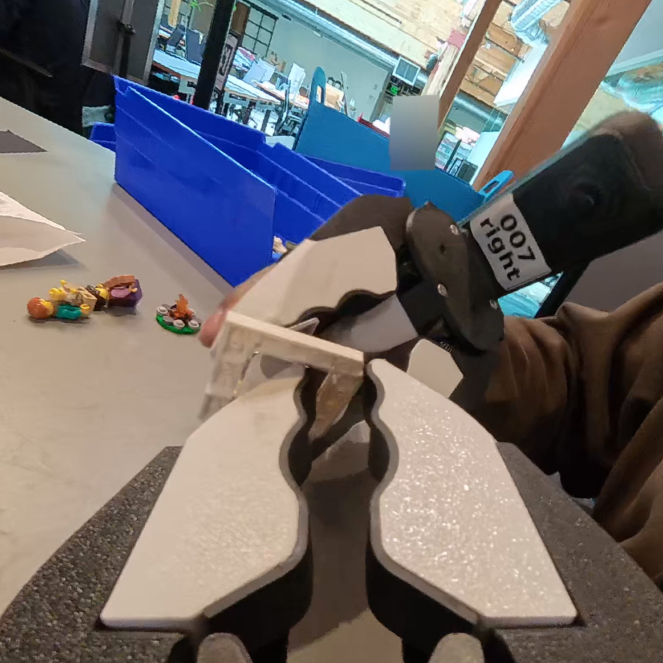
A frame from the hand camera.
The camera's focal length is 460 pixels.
estimated depth of the point at <489, 475> - 0.082 metres
straight-line distance the point at <360, 163> to the point at <230, 58> - 2.100 metres
the point at <402, 321> distance from the point at <597, 508> - 0.260 metres
the point at <489, 475> → the point at <581, 470> length - 0.367 metres
